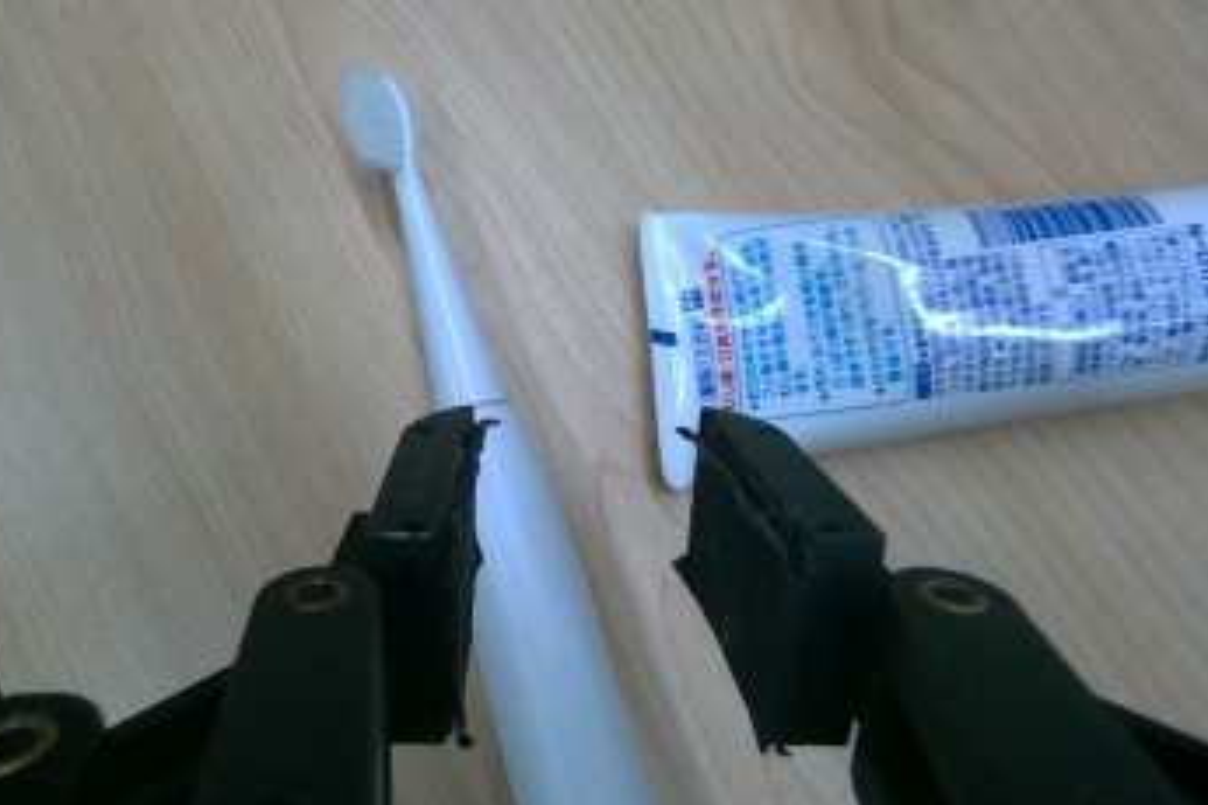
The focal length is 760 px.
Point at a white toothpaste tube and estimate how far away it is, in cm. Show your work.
Position in the image: (870, 327)
Edges: (951, 209), (963, 426)
Size in the image = √((963 - 951)² + (426 - 209)²) = 217 px
True size ≈ 4.3 cm
Depth = focal length · true size / size in the image = 760 · 4.3 / 217 = 15.1 cm
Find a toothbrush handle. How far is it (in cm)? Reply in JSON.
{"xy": [467, 383], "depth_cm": 15.5}
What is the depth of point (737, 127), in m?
0.183
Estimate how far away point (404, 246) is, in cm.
17.8
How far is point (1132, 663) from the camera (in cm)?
15.8
